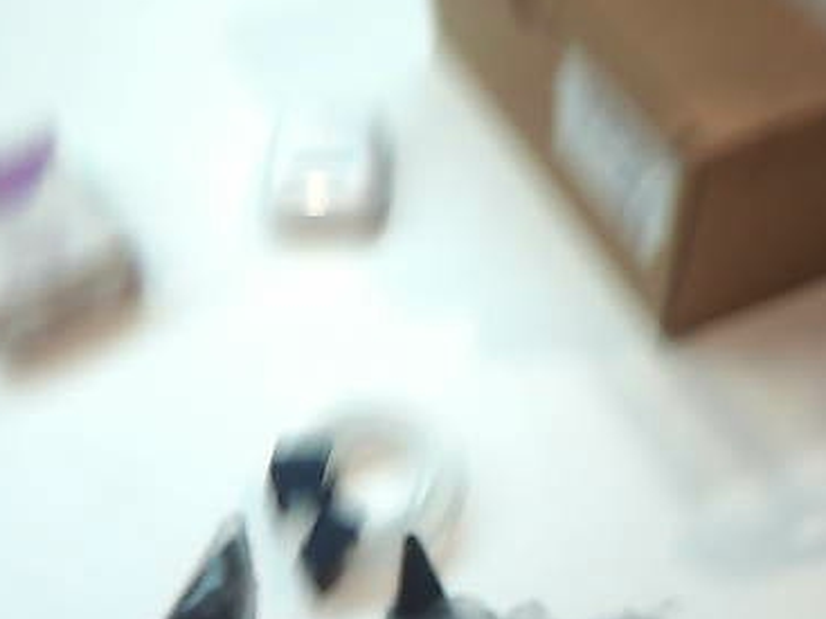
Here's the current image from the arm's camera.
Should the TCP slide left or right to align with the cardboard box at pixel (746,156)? right
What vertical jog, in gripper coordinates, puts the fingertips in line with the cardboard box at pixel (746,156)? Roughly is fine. For the arm to point straight at the cardboard box at pixel (746,156), its up/down shift in the gripper frame is 5 cm down.
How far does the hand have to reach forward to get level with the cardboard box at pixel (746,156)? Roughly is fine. The cardboard box at pixel (746,156) is 18 cm ahead.
